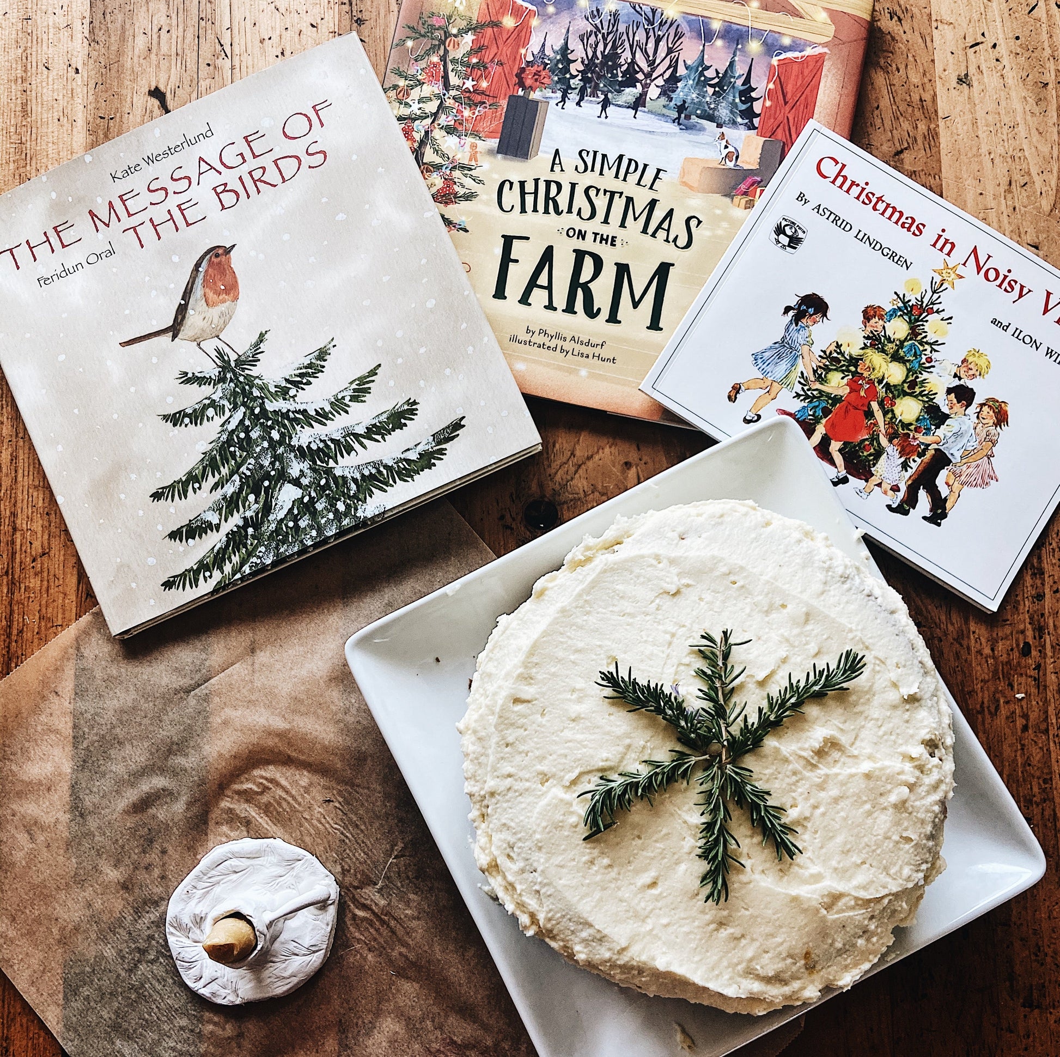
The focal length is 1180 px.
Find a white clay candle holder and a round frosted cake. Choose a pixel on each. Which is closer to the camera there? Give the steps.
White clay candle holder: at (269, 912), depth: about 63.7 cm
Round frosted cake: at (799, 763), depth: about 56.2 cm
Depths: 56.2 < 63.7
Closer to the camera: round frosted cake
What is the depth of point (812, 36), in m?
0.686
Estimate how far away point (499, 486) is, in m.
0.685
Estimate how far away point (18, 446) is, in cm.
68.9
